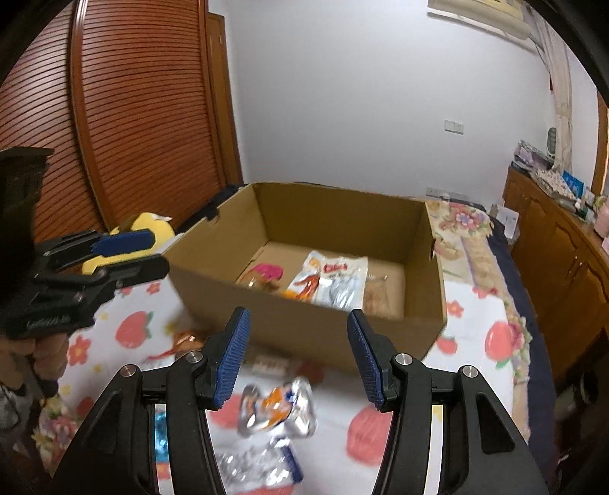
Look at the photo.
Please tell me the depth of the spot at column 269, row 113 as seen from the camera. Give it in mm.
Somewhere near 1841 mm.
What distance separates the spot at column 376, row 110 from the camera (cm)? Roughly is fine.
Around 153 cm.
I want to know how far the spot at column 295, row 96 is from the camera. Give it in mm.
It's 1675 mm away.
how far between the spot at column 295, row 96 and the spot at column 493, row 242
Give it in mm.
I'd say 1800 mm.
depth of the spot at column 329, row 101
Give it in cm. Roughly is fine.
The depth is 161 cm.
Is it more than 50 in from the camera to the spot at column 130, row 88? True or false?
False.
